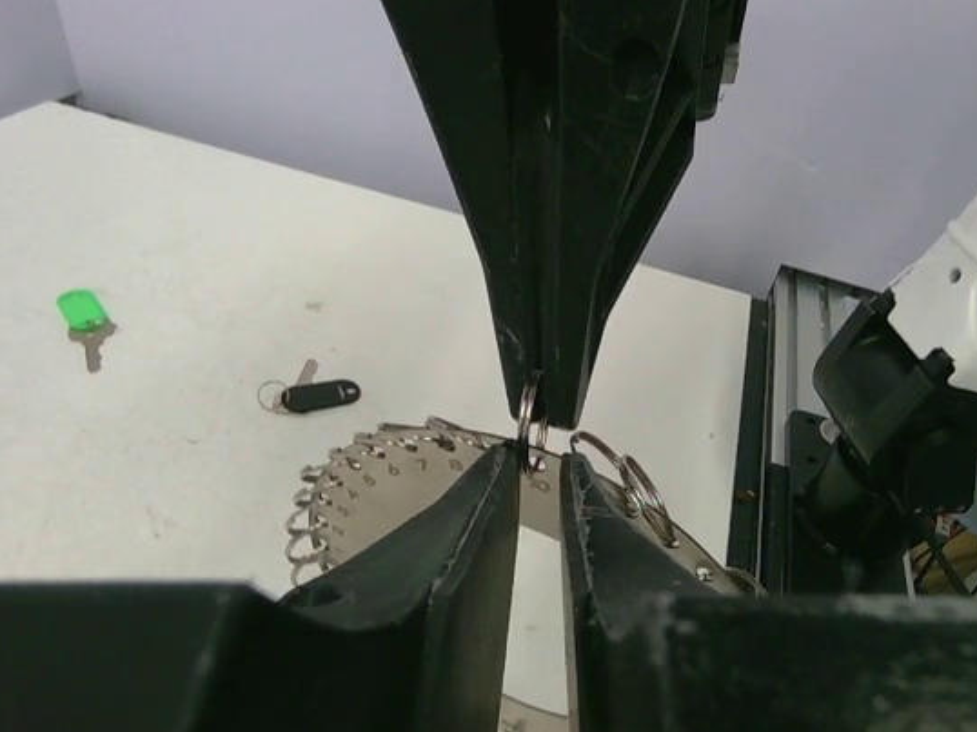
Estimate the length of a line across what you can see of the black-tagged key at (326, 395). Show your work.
True size ≈ 4.9 cm
Endpoints: (280, 402), (361, 390)
Size in the image = √((361 - 280)² + (402 - 390)²) = 82 px
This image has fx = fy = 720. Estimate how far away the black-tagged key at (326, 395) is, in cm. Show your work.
Distance = focal length × true size / size in the image = 720 × 4.9 / 82 = 43.0 cm
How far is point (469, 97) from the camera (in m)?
0.121
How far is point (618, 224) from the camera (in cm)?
14.1
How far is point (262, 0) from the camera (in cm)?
63.1
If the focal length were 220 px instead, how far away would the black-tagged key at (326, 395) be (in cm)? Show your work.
Distance = focal length × true size / size in the image = 220 × 4.9 / 82 = 13.1 cm
